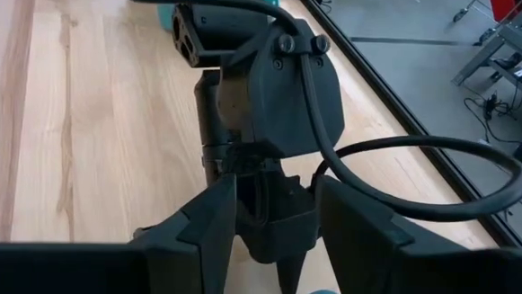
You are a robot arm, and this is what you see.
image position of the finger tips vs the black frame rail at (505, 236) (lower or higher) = higher
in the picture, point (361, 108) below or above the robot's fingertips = above
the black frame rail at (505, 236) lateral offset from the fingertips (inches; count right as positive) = 12.8
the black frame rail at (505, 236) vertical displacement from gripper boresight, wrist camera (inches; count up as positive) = -8.0
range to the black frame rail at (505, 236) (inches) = 15.0
